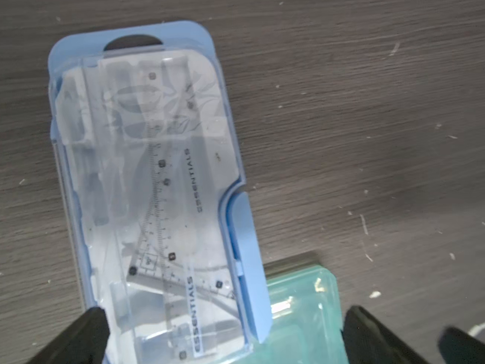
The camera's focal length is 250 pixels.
Tell me the sideways offset of the teal case near (300, 332) relative to the end effector. (in inches) The side-to-side move that centers the gripper on the teal case near (300, 332) is 2.6 inches right.
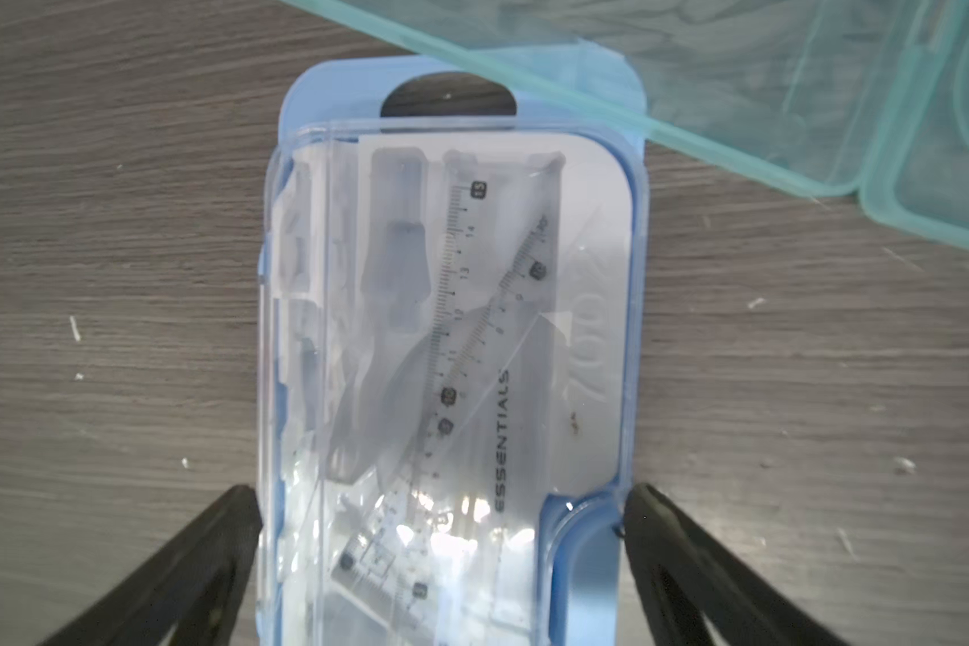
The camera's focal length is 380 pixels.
Tell me the sideways offset of the ruler near (467, 253) relative to the end effector. (in inches) The side-to-side move that centers the gripper on the ruler near (467, 253) is 0.4 inches right.
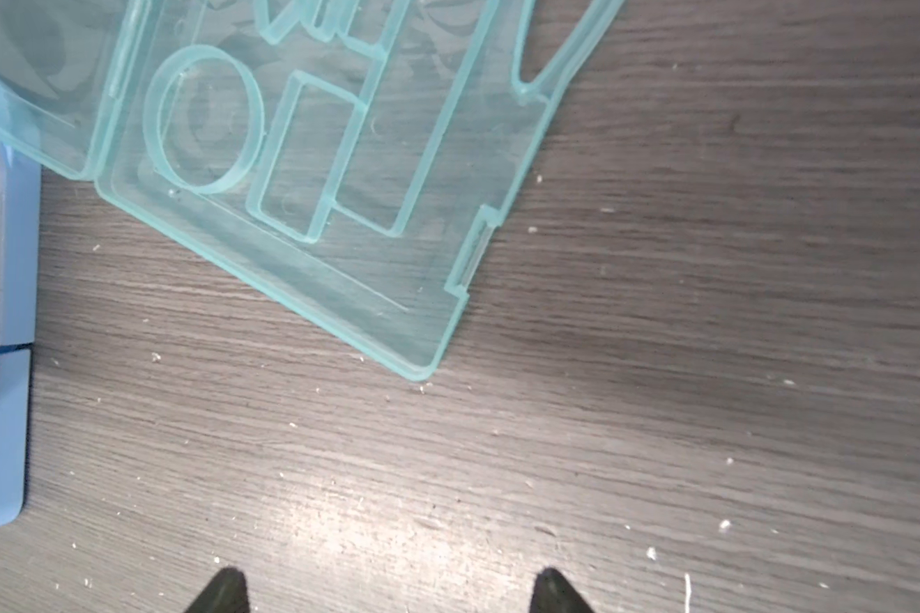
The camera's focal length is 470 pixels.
Tell me the sideways offset of the open green case near (371, 278) relative to the end effector. (in inches) The side-to-side move that centers the gripper on the open green case near (371, 278) is 0.5 inches left.
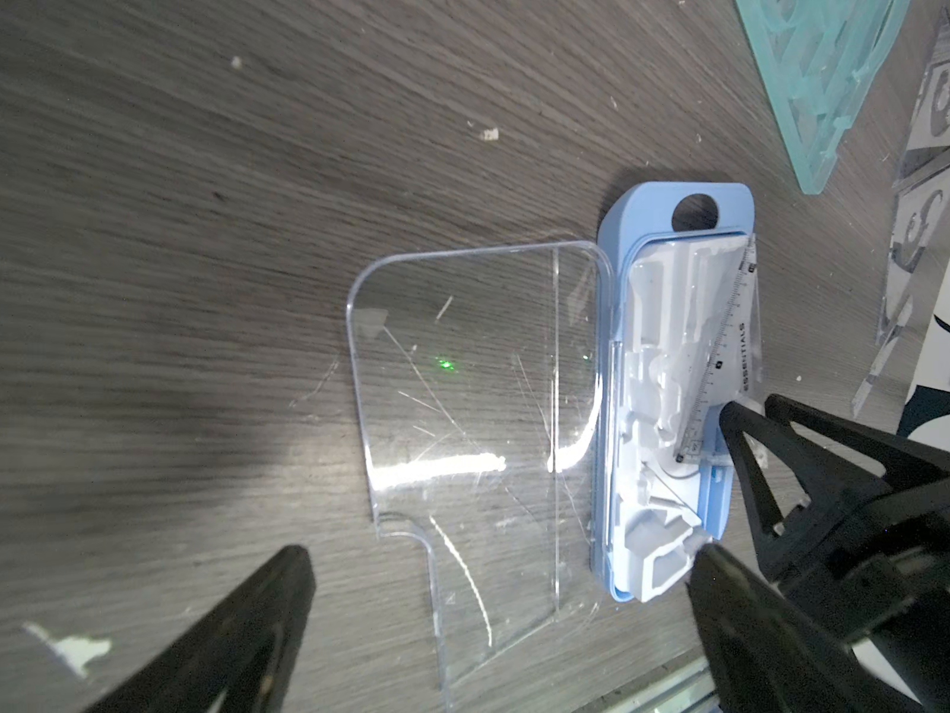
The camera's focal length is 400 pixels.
Tell me the sideways offset of the ruler case near (641, 210) relative to the end effector. (in inches) The side-to-side move that centers the gripper on the ruler case near (641, 210) is 2.4 inches right.
